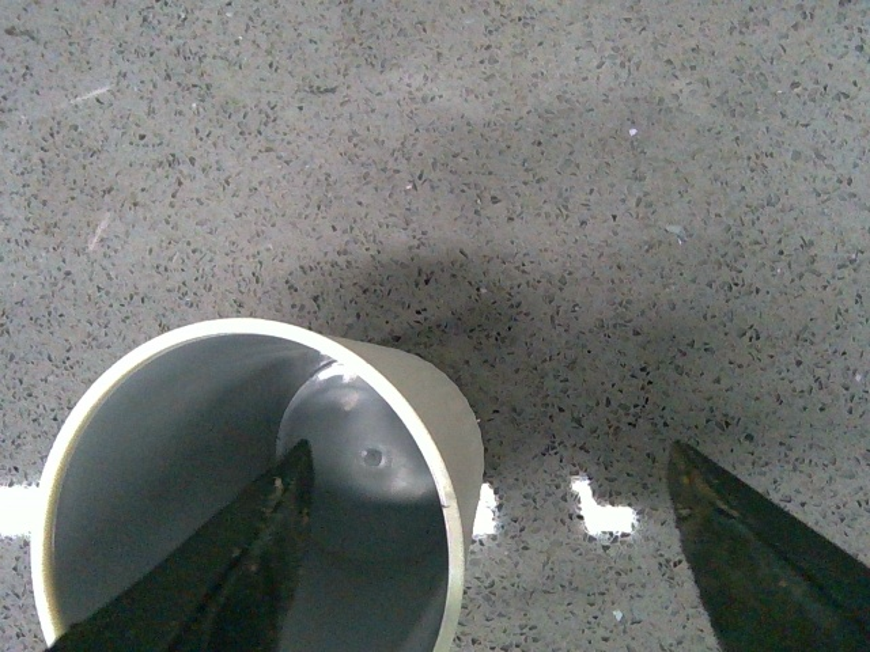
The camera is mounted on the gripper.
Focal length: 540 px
The fingertips would come level with the cup near [177, 448] after a forward move of 22 mm.
